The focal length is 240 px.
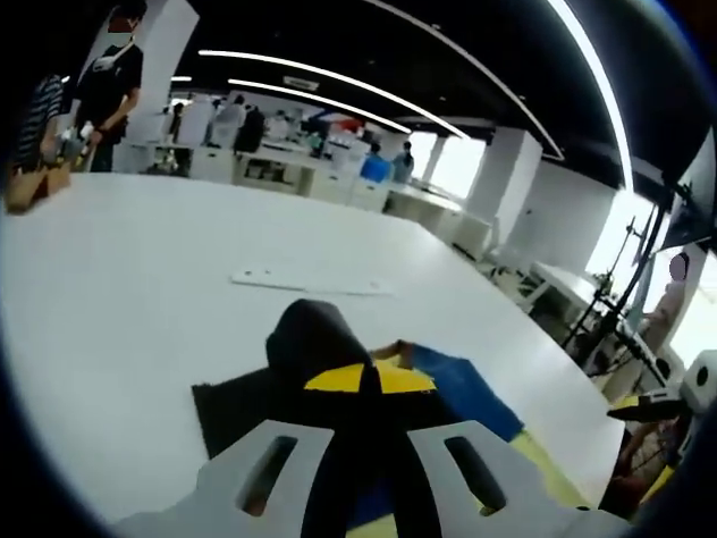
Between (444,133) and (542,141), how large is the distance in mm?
2708

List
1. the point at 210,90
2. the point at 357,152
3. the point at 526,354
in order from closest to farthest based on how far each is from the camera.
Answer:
the point at 526,354
the point at 357,152
the point at 210,90

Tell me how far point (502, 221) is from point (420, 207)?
173.4 cm

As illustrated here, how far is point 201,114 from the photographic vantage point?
1.43m

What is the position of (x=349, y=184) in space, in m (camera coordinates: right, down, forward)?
(-0.084, -0.797, 2.184)

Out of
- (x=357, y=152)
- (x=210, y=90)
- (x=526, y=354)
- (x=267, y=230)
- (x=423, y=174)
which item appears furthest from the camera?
(x=423, y=174)

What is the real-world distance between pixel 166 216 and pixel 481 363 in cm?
72.7

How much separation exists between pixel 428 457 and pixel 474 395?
27.3 centimetres

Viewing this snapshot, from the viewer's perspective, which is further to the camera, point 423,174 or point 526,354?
point 423,174

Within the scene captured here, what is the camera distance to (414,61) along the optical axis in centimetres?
244.0

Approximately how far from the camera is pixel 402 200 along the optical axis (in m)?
3.09

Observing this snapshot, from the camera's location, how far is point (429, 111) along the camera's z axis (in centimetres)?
438.8

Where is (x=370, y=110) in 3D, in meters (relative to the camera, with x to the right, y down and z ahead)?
(0.276, -4.124, 5.320)

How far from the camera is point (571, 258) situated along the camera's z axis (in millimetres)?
2872

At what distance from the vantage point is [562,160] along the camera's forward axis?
2.90m

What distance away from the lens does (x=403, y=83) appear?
11.082 feet

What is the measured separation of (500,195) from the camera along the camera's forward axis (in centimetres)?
333.6

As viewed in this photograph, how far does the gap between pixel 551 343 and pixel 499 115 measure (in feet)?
13.99

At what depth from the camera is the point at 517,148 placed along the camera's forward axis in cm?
296.8

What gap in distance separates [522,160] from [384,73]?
2.80 metres

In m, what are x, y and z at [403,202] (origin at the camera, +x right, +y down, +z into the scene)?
(0.606, -0.903, 3.158)

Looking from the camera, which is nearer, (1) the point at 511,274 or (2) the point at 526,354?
(2) the point at 526,354

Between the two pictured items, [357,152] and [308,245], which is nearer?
[308,245]
